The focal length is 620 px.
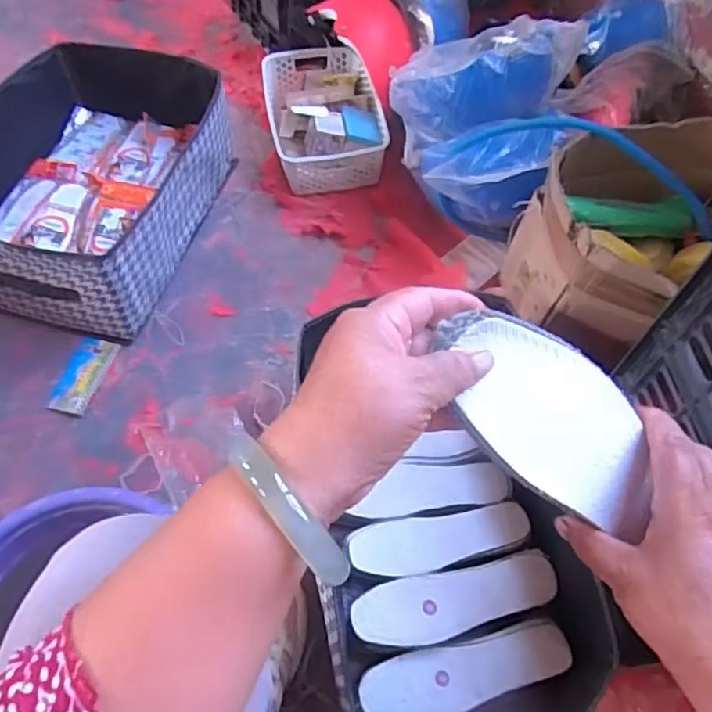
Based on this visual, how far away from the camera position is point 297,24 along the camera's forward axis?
3.867 feet

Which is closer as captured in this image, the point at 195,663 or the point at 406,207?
the point at 195,663

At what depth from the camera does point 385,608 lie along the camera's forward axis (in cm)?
68.7

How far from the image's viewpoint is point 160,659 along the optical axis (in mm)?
229

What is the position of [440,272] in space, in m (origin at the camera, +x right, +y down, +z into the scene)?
(0.136, -0.134, 0.993)

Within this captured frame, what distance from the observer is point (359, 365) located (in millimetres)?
260

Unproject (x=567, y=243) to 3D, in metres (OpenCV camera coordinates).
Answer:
(0.256, -0.136, 0.750)

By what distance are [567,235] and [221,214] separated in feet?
1.981

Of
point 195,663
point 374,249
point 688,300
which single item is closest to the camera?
point 195,663

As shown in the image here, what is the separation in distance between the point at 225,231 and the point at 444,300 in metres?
0.822

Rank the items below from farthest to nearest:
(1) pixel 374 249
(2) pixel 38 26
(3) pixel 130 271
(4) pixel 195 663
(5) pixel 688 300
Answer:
(2) pixel 38 26 > (1) pixel 374 249 > (3) pixel 130 271 > (5) pixel 688 300 > (4) pixel 195 663

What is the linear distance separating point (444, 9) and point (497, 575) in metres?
0.946

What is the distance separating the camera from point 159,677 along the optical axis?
228mm

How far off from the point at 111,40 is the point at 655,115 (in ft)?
3.562

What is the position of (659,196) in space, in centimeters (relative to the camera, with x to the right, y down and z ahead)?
(42.1, -22.1, 85.8)

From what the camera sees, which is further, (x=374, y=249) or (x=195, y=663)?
(x=374, y=249)

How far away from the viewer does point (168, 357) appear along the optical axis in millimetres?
920

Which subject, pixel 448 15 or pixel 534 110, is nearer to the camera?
pixel 534 110

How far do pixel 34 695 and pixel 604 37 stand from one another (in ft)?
4.005

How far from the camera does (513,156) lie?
0.926m

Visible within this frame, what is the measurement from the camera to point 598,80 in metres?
0.966

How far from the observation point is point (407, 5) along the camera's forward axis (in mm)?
1119

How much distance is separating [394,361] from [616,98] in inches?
34.10
